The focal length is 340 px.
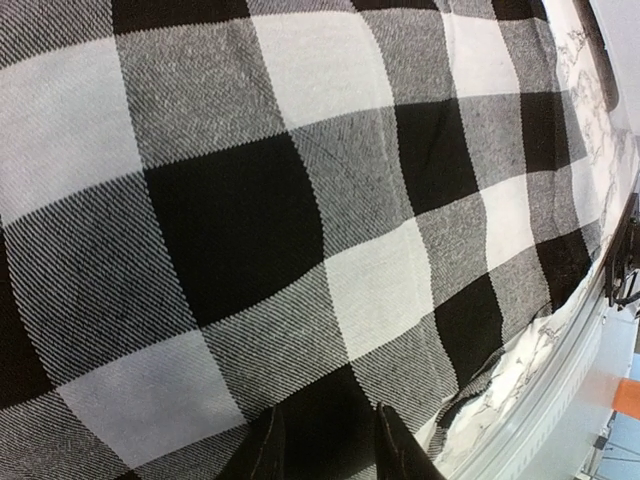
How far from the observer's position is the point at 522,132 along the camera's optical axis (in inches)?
5.56

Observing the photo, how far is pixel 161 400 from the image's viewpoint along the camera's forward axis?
74 mm

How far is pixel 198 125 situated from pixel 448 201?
9.2 centimetres

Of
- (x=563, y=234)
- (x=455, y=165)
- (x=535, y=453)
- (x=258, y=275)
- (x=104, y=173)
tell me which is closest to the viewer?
(x=104, y=173)

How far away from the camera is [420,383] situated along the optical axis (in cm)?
12.2

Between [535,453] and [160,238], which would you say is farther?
[535,453]

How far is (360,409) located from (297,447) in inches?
1.00

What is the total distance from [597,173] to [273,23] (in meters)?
0.304

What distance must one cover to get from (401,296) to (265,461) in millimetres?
70

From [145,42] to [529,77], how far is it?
169mm

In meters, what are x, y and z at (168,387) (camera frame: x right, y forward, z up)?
(-0.040, 0.075, -0.036)

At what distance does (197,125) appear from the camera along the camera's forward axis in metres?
0.076

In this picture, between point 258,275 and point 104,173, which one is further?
point 258,275

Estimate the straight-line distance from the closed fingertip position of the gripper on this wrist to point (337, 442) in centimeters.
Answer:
1.7

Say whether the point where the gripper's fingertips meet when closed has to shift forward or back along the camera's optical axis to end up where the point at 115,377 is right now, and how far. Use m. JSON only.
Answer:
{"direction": "back", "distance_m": 0.024}

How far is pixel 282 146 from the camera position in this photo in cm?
8.8

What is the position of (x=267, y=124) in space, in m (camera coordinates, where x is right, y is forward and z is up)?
(-0.016, 0.085, 0.033)

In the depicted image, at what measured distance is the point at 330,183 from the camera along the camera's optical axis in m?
0.097

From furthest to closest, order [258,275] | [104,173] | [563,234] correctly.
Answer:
[563,234]
[258,275]
[104,173]

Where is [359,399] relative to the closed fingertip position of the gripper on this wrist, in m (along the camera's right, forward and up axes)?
(0.010, 0.014, 0.001)

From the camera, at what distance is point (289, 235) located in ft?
0.298

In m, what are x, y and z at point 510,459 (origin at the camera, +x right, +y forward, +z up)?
(0.151, 0.210, -0.174)

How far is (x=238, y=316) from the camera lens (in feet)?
0.276

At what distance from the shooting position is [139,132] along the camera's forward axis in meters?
0.069

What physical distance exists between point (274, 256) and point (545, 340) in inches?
8.34

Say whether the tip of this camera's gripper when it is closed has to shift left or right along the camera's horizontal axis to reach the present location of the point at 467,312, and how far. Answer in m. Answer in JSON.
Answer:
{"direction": "right", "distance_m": 0.059}
